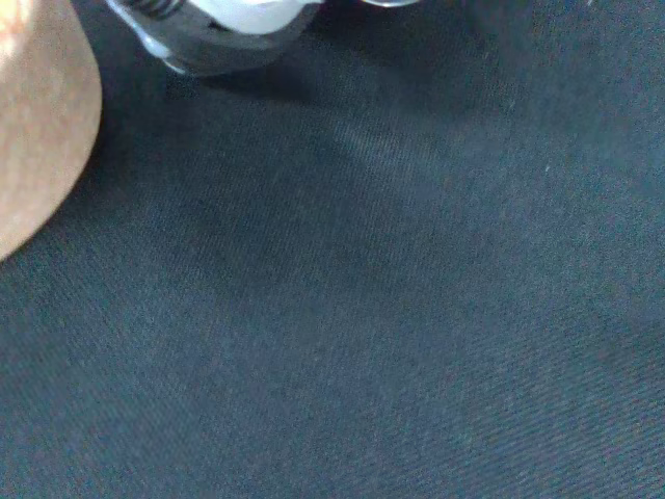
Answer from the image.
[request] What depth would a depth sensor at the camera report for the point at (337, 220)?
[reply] 11.5 cm.
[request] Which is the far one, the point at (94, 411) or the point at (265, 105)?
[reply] The point at (265, 105).
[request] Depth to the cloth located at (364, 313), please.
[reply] 10.7 cm.
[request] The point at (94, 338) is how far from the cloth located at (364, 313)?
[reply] 4.5 cm.
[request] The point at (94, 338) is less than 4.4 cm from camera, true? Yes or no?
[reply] No.
